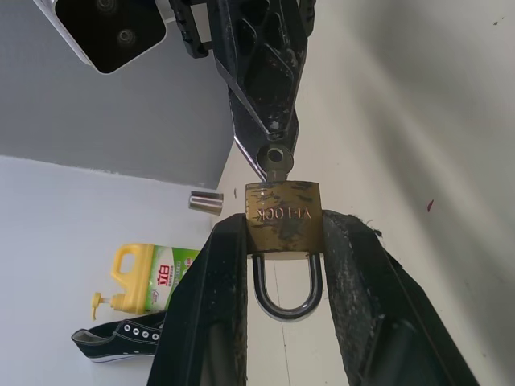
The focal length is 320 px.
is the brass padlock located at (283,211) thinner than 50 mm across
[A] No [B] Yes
B
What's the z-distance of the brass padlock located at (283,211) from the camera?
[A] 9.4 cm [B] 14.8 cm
A
